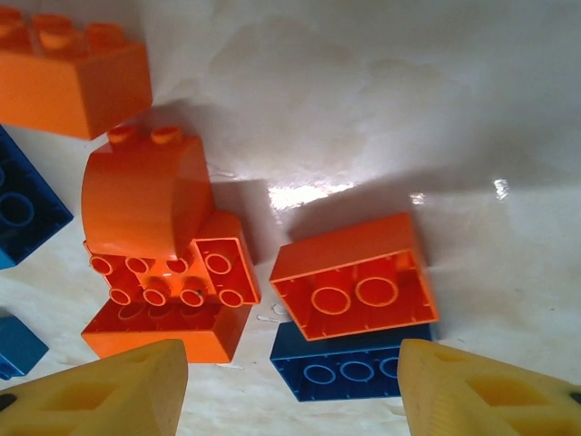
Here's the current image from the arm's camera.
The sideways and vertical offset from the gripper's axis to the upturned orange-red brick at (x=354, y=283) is 2.0cm right and 0.3cm up.
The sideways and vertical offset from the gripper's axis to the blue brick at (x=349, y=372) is 2.3cm right and 4.4cm down.
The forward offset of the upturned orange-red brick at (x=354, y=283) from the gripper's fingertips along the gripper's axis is 2.8cm.
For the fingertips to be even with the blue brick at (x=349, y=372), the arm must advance 3.4cm.
